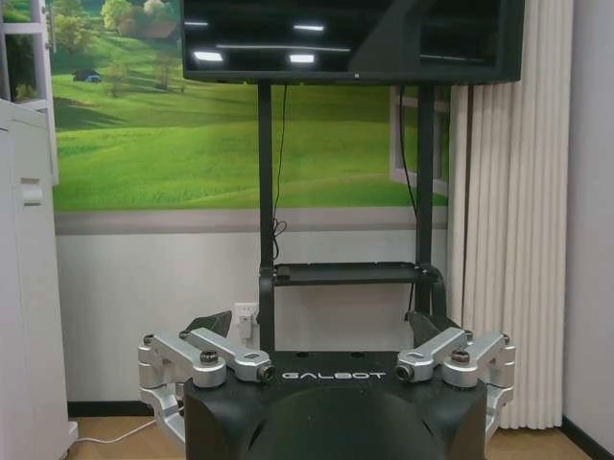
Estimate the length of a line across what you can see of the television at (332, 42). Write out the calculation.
Real span ~ 94.5 cm
Endpoints: (183, 42), (522, 42)
Span in the image = 522 - 183 = 339 px
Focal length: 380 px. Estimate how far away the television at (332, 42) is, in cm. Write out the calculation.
Distance = focal length * real span / span in the image = 380 * 94.5 / 339 = 105.9 cm
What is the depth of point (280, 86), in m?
1.279
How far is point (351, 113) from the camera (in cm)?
129.5
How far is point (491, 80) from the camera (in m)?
1.077
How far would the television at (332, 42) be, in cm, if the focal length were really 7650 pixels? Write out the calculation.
Distance = focal length * real span / span in the image = 7650 * 94.5 / 339 = 2132.5 cm
